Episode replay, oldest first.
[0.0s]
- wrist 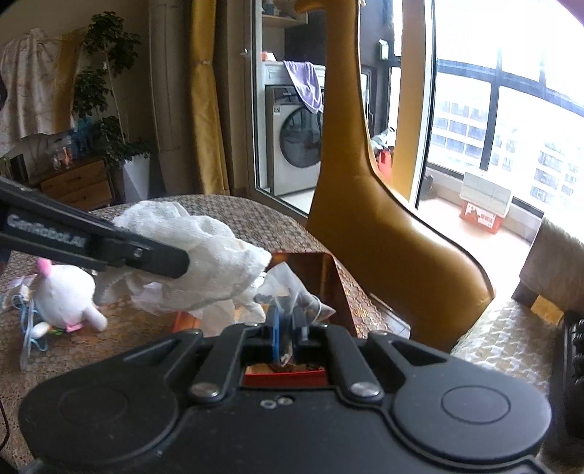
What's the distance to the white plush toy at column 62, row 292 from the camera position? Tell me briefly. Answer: Roughly 0.268 metres.
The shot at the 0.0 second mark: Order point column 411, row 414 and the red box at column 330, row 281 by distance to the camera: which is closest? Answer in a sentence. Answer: The closer one is point column 411, row 414.
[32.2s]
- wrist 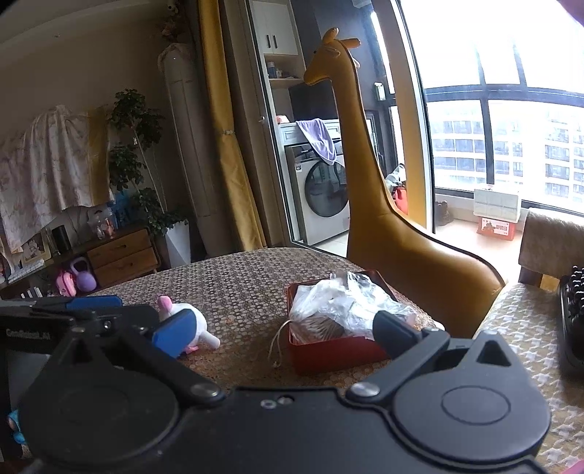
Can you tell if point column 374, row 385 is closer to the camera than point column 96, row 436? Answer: no
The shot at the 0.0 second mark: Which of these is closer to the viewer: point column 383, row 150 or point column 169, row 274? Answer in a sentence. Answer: Point column 169, row 274 is the nearer one.
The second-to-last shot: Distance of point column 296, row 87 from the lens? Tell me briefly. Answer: About 1.605 metres from the camera.
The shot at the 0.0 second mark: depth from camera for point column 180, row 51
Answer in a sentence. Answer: It's about 1.271 metres away.
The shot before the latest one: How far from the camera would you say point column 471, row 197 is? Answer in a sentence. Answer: The camera is 1.660 metres from point column 471, row 197.
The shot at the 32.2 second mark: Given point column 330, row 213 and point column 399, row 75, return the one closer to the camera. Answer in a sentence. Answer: The nearer one is point column 399, row 75.
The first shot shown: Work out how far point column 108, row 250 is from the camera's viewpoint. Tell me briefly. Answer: 0.093 metres, roughly.
